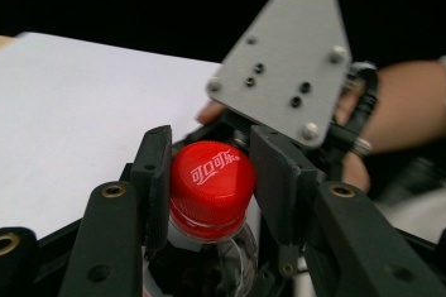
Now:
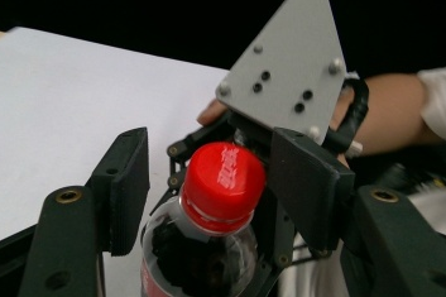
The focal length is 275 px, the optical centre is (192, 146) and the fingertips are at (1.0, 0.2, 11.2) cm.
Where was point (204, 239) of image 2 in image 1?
[195, 248]
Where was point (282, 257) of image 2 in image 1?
[286, 265]
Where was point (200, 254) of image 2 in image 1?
[195, 263]
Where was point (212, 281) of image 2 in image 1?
[204, 291]
